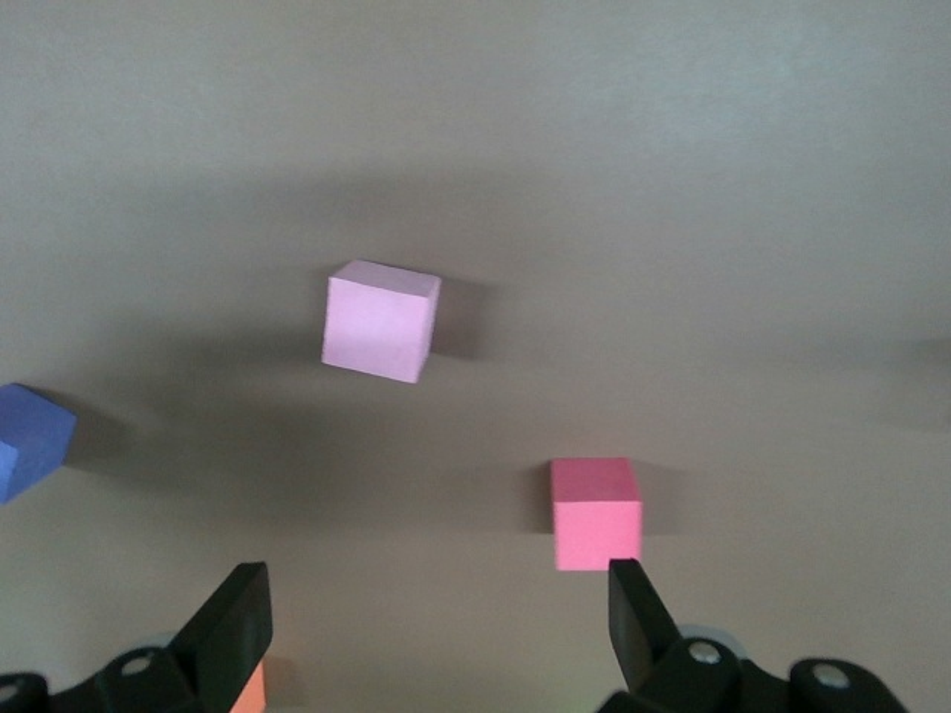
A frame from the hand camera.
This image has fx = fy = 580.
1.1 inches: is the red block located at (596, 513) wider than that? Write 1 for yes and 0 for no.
1
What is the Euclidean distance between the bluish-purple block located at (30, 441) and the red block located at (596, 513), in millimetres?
about 427 millimetres
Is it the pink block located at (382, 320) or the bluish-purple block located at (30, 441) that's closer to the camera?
the pink block
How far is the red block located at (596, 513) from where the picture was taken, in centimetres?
about 40.3 centimetres
